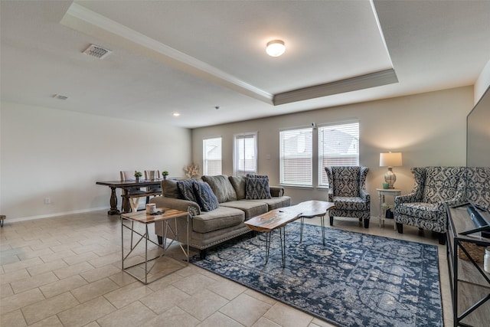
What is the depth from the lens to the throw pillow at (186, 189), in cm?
314.8
